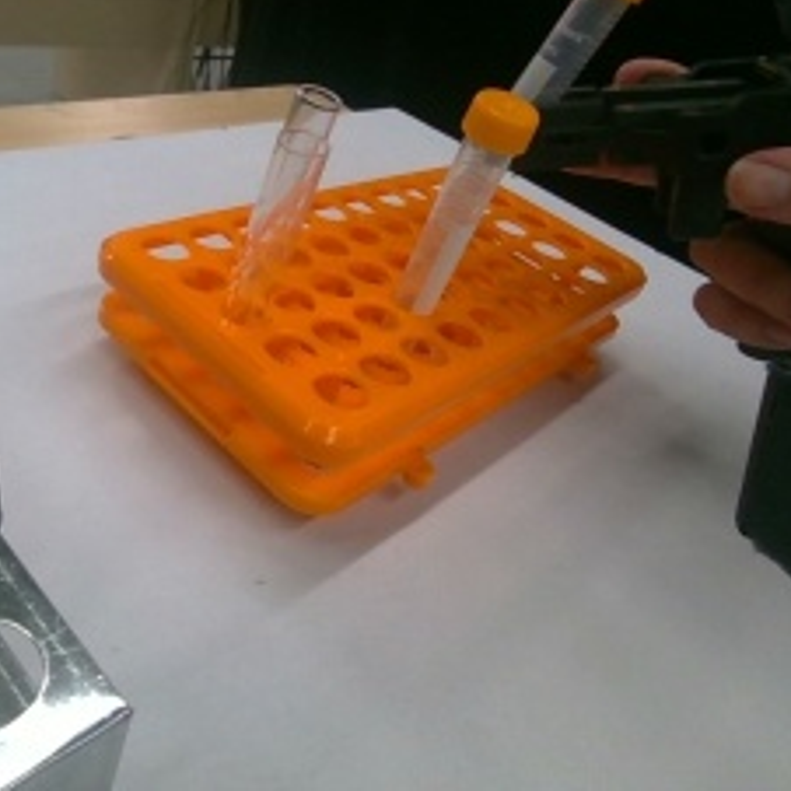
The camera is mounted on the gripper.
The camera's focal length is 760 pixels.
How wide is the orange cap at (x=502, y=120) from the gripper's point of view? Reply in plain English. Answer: The physical width of the orange cap at (x=502, y=120) comes out to 2 cm.
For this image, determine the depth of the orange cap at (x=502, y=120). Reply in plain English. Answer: The camera sees the orange cap at (x=502, y=120) at a depth of 23 cm.
